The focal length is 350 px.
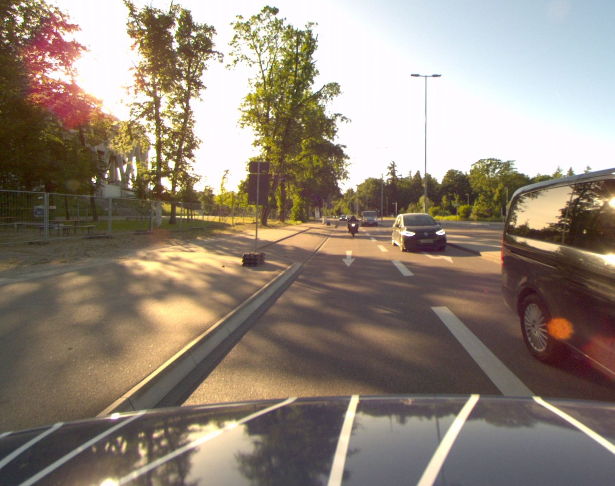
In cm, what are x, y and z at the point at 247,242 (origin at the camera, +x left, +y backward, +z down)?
(301, -1953, -10)

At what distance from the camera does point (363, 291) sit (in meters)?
7.81

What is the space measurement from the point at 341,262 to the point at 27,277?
836 cm

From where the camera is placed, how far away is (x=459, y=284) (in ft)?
25.6

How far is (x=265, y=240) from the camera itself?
20891 mm

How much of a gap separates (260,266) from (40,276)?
507 cm

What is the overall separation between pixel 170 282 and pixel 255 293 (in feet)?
7.91

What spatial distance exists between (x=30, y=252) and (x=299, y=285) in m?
10.1

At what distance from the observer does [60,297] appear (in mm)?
7291

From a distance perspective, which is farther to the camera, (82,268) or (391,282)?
(82,268)

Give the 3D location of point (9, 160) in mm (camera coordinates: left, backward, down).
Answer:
(19652, -26488, -5637)

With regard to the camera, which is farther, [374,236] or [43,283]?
[374,236]

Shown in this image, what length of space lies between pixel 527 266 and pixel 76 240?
19.4 meters

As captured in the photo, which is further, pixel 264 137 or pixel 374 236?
pixel 264 137

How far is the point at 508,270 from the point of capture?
3.87 meters

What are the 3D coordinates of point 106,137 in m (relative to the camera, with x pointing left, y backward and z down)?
(15.35, -29.52, -8.27)

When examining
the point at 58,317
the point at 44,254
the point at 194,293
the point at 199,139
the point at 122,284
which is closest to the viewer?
the point at 58,317

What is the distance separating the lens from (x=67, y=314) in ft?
20.0

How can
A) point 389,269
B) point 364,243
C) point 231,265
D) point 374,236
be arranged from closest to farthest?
point 389,269 < point 231,265 < point 364,243 < point 374,236

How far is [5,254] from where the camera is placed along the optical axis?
42.5ft

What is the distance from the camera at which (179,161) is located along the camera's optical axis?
3133cm

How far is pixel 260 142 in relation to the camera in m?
38.4

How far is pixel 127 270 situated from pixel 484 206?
62.1m
